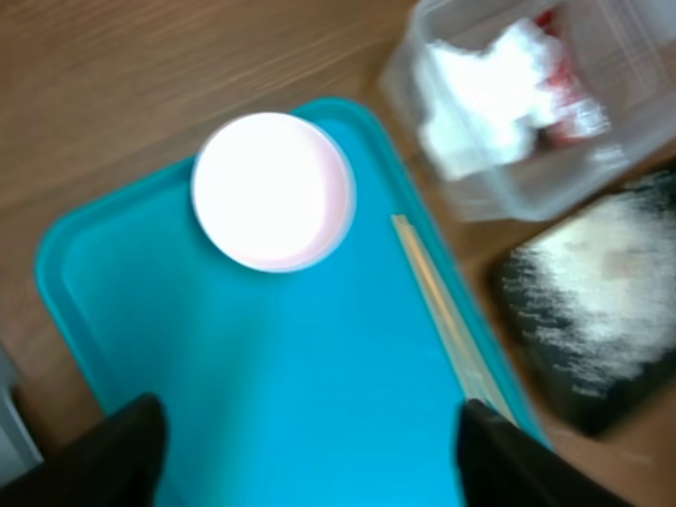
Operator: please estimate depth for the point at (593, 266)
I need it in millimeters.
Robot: 462
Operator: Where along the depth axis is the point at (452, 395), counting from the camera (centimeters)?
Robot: 41.6
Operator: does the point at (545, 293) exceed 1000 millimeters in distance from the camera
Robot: no
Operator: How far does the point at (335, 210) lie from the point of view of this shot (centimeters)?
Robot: 35.7
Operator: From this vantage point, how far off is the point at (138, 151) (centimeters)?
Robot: 36.1
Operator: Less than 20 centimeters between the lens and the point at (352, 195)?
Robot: no
